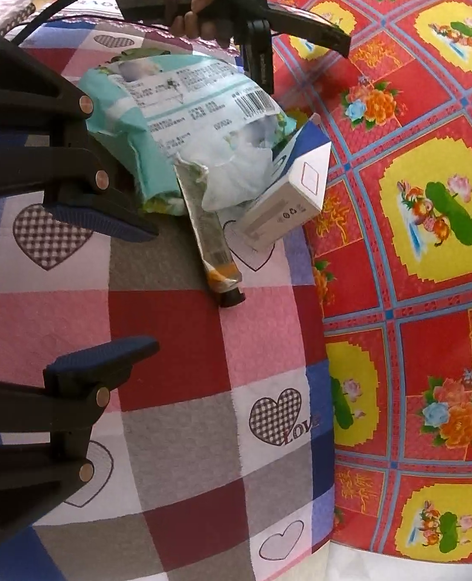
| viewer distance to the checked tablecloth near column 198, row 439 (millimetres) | 154 |
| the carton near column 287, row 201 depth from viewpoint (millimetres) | 169 |
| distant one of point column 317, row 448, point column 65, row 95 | point column 317, row 448 |
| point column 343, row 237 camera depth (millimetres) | 241 |
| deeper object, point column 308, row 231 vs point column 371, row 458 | point column 308, row 231 |
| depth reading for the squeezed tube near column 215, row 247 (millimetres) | 185 |
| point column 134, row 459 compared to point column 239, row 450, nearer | point column 134, row 459 |
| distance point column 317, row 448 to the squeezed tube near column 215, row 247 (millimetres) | 207 |
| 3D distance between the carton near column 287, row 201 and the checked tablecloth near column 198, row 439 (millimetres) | 172 |
